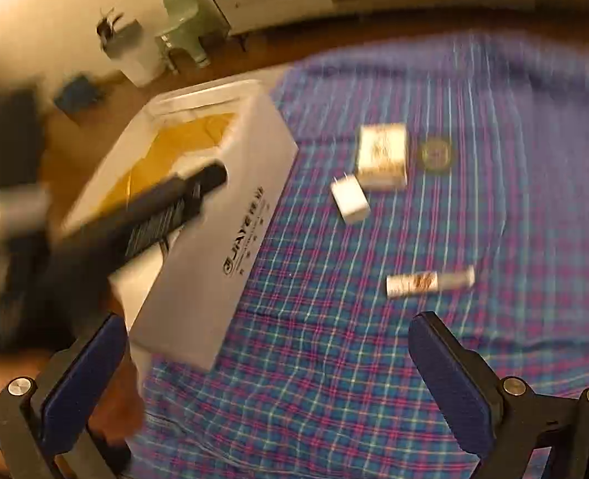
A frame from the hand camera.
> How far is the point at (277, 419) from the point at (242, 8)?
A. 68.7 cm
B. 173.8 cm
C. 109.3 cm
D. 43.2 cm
B
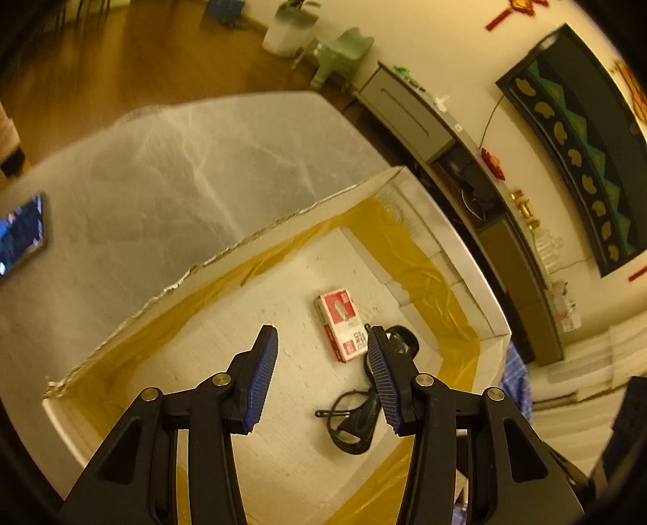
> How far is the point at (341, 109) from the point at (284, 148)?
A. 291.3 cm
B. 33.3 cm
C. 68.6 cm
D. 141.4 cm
D
